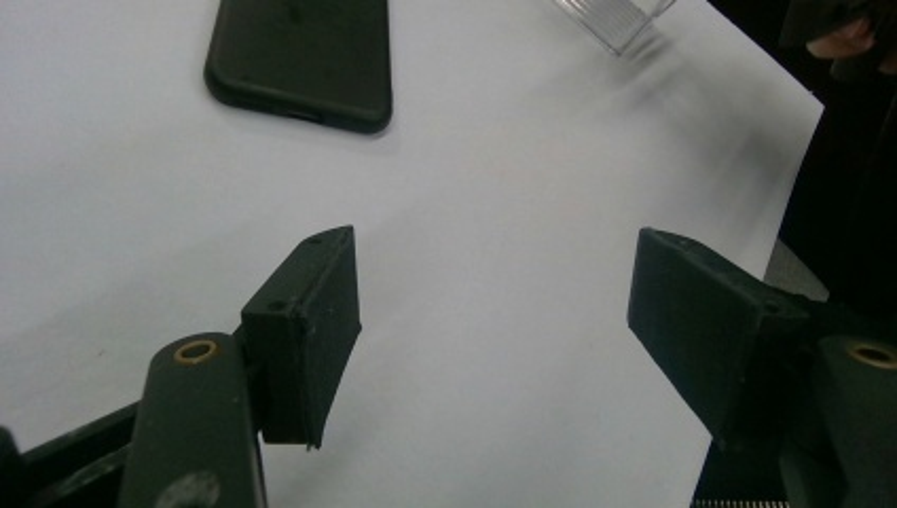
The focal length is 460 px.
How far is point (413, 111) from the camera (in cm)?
22.8
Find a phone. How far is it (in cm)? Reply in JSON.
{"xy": [297, 62], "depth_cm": 19.8}
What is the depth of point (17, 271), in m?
0.13
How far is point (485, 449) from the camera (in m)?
0.16
